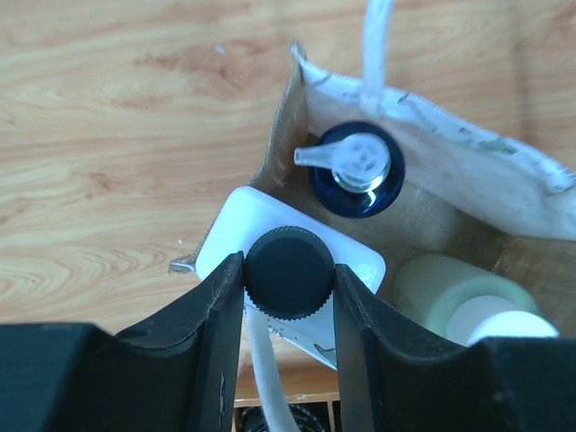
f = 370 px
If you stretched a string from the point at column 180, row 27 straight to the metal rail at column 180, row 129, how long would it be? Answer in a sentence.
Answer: This image doesn't seem to have a metal rail in it.
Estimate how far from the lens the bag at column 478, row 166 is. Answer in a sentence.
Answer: It's about 23.3 cm away.
